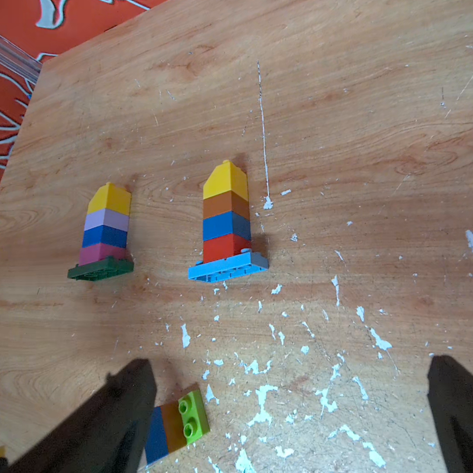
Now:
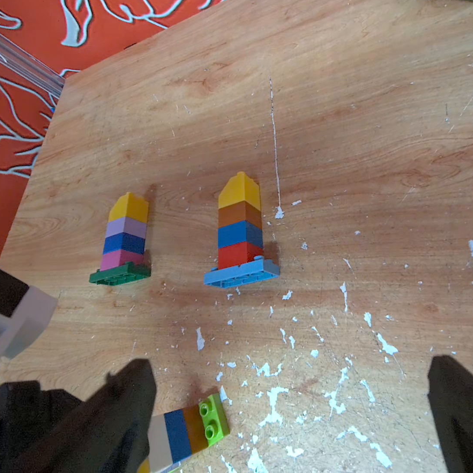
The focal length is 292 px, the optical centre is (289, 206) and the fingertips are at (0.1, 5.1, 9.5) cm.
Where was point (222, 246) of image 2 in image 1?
[208, 238]
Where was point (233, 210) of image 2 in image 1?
[219, 201]
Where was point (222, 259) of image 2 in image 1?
[208, 252]
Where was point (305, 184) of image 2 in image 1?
[295, 173]
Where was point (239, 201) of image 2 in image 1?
[225, 191]
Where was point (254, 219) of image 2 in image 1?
[241, 209]
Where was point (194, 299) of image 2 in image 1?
[179, 294]
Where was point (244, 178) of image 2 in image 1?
[230, 166]
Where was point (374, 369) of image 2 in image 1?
[367, 365]
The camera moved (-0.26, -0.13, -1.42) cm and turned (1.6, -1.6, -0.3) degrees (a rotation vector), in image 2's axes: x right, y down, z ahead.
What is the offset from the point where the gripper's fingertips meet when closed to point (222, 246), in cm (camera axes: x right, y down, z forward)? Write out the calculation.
Same point in image 1: (208, 238)
Lens distortion: small
With the camera's turn undone = (208, 238) rotated by (-1.6, 1.6, 0.3) degrees = (216, 246)
Disparity in x = 216 - 222 = -6 px, too small to triangulate
Depth by eye ~ 28.0 cm
Right of the camera ~ -6.5 cm
Down from the camera ~ 3.5 cm
Offset = (right, down, depth) - fingertips = (-6.5, 3.5, 28.0) - (0.1, 5.1, 9.5) = (-6.6, -1.6, 18.5) cm
Between the fingers? no
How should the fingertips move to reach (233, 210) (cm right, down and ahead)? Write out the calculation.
Same point in image 1: (219, 201)
Lens distortion: small
With the camera's turn undone = (219, 201) rotated by (-1.6, 1.6, 0.3) degrees = (228, 209)
Disparity in x = 228 - 233 = -5 px, too small to triangulate
Depth by eye ~ 28.9 cm
Right of the camera = (x - centre x) * depth / focal length = (233 - 289) * 28.9 / 292 = -5.5 cm
Down from the camera = (y - centre y) * depth / focal length = (210 - 206) * 28.9 / 292 = 0.4 cm
Offset = (right, down, depth) - fingertips = (-5.5, 0.4, 28.9) - (0.1, 5.1, 9.5) = (-5.6, -4.7, 19.4) cm
Between the fingers? no
